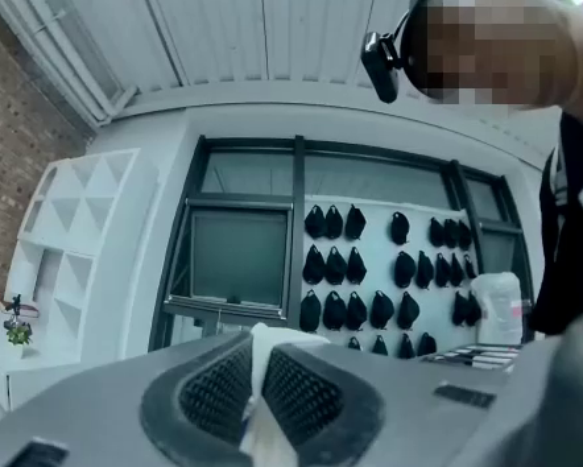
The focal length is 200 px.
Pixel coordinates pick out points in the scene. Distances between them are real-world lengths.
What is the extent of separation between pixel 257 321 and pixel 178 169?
49.38 inches

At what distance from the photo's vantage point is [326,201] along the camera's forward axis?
1.608m

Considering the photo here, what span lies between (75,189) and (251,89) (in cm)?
156.8

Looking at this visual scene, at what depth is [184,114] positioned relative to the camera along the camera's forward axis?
4.667 ft

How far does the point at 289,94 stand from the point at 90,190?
63.63 inches

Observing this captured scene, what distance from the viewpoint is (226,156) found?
71.15 inches

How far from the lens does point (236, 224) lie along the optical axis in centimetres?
154.5

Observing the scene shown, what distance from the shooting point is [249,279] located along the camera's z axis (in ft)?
4.904

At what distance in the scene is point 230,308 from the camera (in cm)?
120.2

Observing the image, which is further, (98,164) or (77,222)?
(98,164)

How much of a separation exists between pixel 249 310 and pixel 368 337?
2.774 feet

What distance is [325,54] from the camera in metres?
1.248

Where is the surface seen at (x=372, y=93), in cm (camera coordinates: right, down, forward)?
(75.1, -120.9, 151.2)

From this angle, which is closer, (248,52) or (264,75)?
(248,52)

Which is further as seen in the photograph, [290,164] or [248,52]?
[290,164]

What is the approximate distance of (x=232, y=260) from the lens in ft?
4.946

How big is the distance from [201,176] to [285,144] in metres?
0.848

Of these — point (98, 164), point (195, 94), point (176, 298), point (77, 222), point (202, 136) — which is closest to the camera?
point (77, 222)

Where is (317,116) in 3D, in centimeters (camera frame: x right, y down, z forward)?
(23.9, -96.2, 152.6)

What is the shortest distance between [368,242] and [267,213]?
81.6 cm

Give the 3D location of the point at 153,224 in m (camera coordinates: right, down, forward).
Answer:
(-0.868, -0.055, 1.066)

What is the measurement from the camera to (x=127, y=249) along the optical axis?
2.801ft

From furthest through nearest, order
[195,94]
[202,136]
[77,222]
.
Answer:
1. [202,136]
2. [195,94]
3. [77,222]
